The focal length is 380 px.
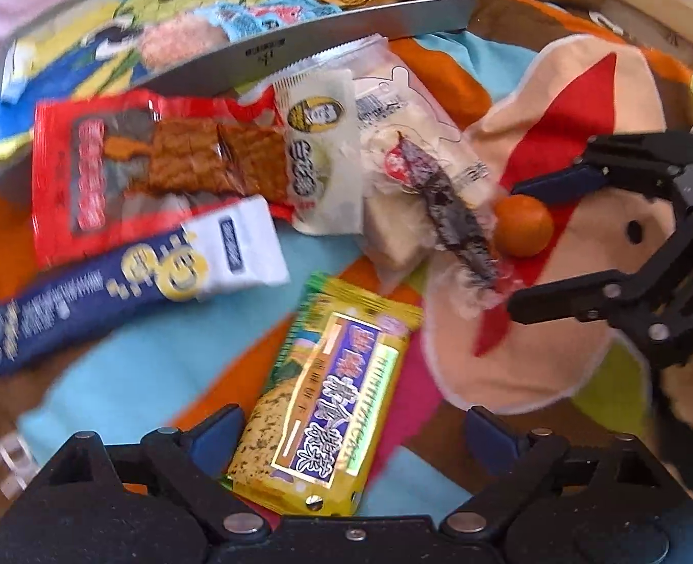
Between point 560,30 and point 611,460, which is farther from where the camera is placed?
point 560,30

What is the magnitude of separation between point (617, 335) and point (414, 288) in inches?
4.44

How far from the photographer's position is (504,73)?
24.8cm

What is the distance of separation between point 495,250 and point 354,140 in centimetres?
9.1

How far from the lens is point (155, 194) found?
0.160 m

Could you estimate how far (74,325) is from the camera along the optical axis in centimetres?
13.2

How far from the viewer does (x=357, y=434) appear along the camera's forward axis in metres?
0.140

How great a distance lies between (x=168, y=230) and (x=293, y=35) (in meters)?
0.128

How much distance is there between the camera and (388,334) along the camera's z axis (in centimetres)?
16.7

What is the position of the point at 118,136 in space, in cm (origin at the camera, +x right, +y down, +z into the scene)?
(-10.7, -7.1, 14.7)

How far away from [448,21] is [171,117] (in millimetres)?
217

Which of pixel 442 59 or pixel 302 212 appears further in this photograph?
pixel 442 59

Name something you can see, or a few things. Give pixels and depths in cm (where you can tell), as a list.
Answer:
- small cream pack (321,157): 17.7 cm
- red pack (147,168): 15.5 cm
- small orange (525,224): 18.4 cm
- grey box (351,36): 20.5 cm
- clear bread bag (393,102)
- blue-and-white bar (122,286): 13.9 cm

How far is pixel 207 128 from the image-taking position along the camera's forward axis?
6.31 inches

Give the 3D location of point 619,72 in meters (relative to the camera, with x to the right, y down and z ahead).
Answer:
(0.216, -0.178, 0.215)

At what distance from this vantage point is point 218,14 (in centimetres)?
17.8

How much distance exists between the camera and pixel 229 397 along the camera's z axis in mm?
147

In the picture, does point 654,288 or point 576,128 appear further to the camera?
point 576,128
